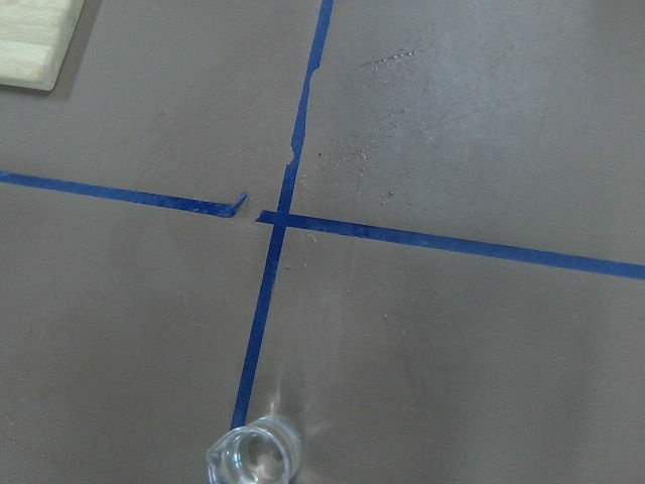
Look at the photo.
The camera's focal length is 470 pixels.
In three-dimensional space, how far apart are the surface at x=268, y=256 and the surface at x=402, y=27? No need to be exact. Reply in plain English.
The vector from the surface at x=268, y=256 to the surface at x=402, y=27 has a length of 221 millimetres.
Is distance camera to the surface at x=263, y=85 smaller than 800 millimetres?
Yep
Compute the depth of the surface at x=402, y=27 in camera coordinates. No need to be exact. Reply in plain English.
Seen from the camera, the surface at x=402, y=27 lies at a depth of 389 millimetres.
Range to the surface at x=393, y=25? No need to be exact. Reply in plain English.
The camera depth at the surface at x=393, y=25 is 391 millimetres.
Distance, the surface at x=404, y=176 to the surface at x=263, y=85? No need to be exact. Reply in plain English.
The surface at x=404, y=176 and the surface at x=263, y=85 sit about 145 millimetres from each other.
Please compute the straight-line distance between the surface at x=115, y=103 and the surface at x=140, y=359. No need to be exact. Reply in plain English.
The actual distance between the surface at x=115, y=103 and the surface at x=140, y=359 is close to 226 millimetres.
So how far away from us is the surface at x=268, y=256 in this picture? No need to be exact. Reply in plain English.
The surface at x=268, y=256 is at a depth of 368 millimetres.
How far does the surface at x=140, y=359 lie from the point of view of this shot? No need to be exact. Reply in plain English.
The range from the camera to the surface at x=140, y=359 is 367 millimetres.
